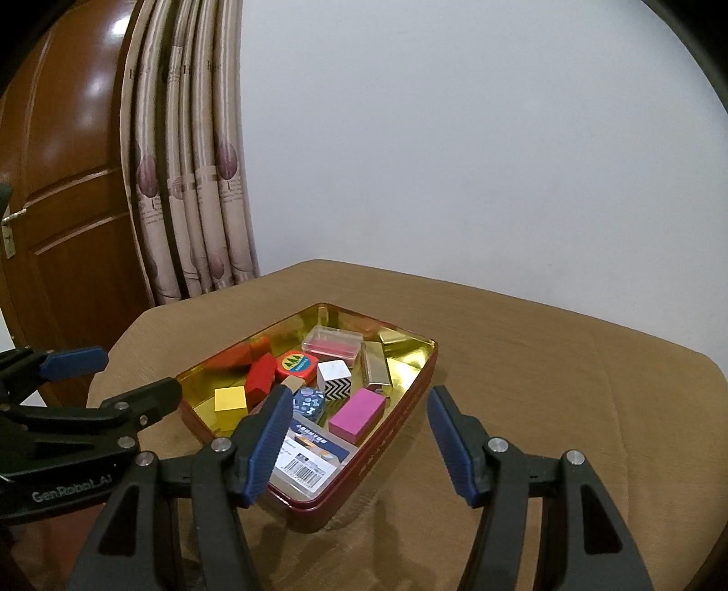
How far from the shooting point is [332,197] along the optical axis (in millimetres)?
726

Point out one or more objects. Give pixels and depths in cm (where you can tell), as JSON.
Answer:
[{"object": "wooden door", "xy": [64, 182]}, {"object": "brown table", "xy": [546, 364], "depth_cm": 38.8}, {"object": "clear labelled case", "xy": [310, 455]}, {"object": "yellow cube", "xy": [230, 400], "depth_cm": 24.7}, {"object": "pink block", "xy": [356, 410], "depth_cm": 28.2}, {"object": "red block", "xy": [260, 376], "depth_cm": 30.1}]

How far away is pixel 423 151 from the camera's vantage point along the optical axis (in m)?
0.55

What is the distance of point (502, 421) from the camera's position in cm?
29.7

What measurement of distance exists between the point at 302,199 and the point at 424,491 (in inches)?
31.21

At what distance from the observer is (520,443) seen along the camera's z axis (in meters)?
0.27

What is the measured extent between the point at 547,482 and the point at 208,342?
446 millimetres

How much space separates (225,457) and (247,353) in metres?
0.28

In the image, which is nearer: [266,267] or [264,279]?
[264,279]

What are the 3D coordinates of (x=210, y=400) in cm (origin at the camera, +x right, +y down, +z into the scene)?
(-18.3, 10.2, 28.5)

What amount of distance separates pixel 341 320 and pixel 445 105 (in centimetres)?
51.8

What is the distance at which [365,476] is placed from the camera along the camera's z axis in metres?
0.24

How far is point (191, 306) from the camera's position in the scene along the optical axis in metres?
0.48

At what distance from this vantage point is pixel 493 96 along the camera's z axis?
415 mm

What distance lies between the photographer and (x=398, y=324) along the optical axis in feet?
1.59

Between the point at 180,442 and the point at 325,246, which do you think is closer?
the point at 180,442

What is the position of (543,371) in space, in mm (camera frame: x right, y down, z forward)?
(278, 90, 373)

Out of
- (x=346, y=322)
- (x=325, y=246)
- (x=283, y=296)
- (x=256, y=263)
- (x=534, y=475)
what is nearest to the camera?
(x=534, y=475)
